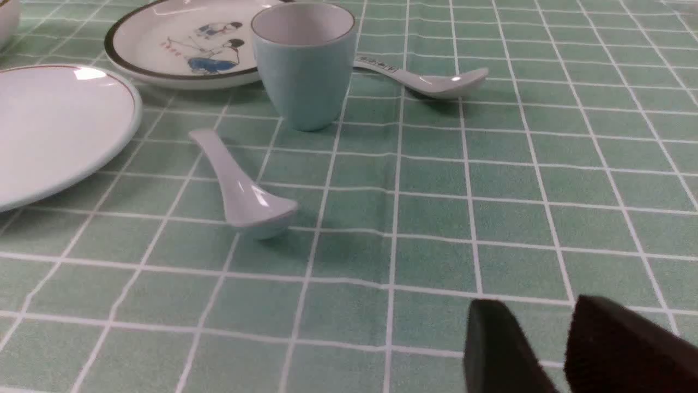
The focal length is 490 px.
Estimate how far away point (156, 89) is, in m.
0.429
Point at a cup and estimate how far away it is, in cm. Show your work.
Position in the image: (304, 31)
Edges: (257, 66), (352, 66)
Apparent size = 352 − 257 = 95 px
True size ≈ 6.7 cm
Distance from the camera = focal length × true size / apparent size = 490 × 6.7 / 95 = 34.6 cm
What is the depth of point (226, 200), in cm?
31.4
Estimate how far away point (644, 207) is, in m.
0.326
